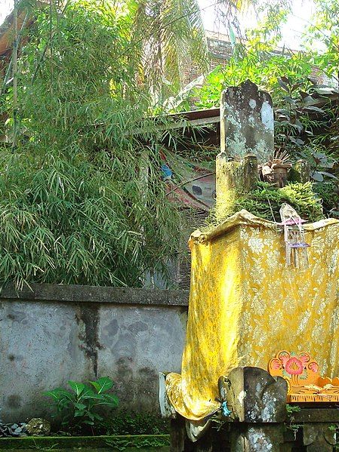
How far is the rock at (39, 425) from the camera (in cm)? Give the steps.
Endpoints: (25, 426), (50, 426)
Physical size ≈ 22.4 cm
Size in pixels = 50 - 25 = 25 px
Focal length ≈ 700 px
Distance from the camera = focal length * physical size / size in pixels = 700 * 22.4 / 25 = 627.2 cm
